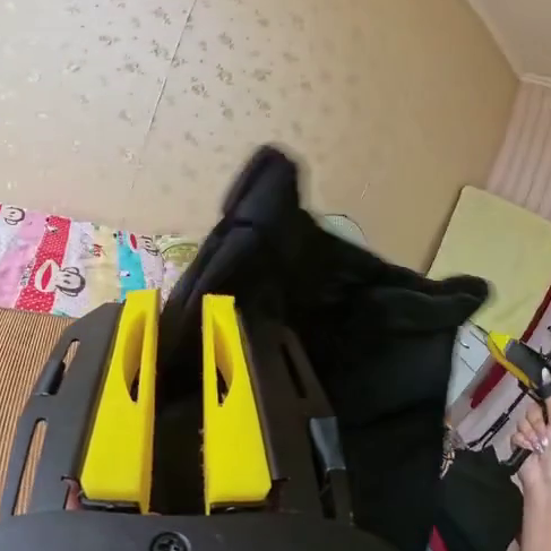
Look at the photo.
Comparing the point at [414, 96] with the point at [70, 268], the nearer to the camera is the point at [70, 268].
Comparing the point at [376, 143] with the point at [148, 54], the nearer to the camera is the point at [148, 54].
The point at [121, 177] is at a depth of 152 cm.
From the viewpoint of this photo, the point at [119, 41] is 121 cm away.
